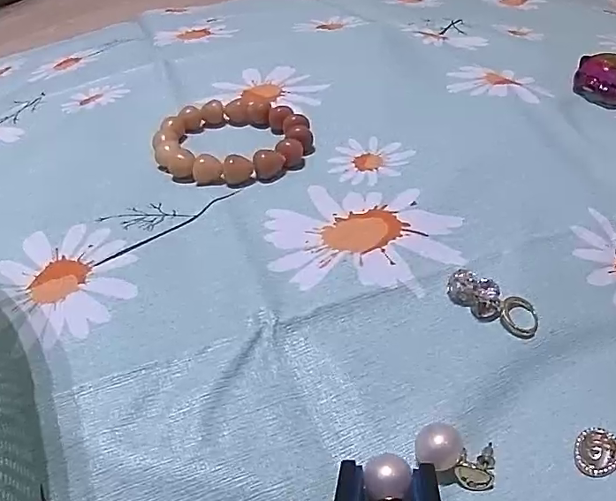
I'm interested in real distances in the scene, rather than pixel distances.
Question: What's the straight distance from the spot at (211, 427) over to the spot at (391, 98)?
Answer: About 19.6 cm

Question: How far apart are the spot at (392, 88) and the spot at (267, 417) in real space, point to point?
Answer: About 20.2 cm

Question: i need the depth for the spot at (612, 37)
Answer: About 37.5 cm

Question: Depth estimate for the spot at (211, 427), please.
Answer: About 12.4 cm

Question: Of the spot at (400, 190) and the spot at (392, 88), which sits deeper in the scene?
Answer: The spot at (392, 88)

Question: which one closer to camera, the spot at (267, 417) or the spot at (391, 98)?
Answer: The spot at (267, 417)

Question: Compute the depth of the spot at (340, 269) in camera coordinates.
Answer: About 16.4 cm

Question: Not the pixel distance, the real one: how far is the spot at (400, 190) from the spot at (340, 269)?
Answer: About 5.0 cm

